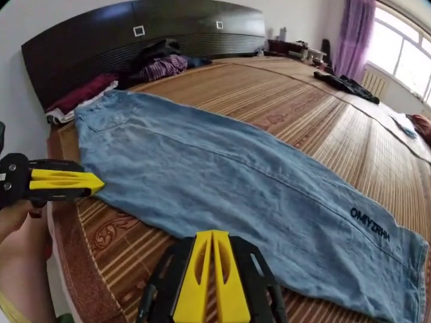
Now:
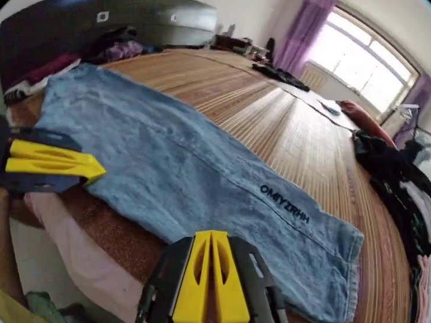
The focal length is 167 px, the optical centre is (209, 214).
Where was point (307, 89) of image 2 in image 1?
[376, 101]
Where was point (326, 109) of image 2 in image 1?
[401, 130]
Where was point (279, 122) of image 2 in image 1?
[358, 166]
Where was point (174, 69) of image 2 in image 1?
[225, 86]
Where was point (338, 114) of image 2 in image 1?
[414, 136]
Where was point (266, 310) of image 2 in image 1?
on the gripper
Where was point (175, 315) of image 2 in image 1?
on the gripper
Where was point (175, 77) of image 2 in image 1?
[227, 98]
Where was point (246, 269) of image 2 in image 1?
on the gripper
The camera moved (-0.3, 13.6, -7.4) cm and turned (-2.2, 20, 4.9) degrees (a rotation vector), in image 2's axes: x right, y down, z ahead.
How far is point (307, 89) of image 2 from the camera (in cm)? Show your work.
Match in image 1: (376, 101)
Lens distortion: too large to triangulate
Depth by eye ≈ 102.7 cm
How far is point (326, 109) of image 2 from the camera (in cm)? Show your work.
Match in image 1: (401, 130)
Lens distortion: too large to triangulate
Depth by eye ≈ 80.5 cm
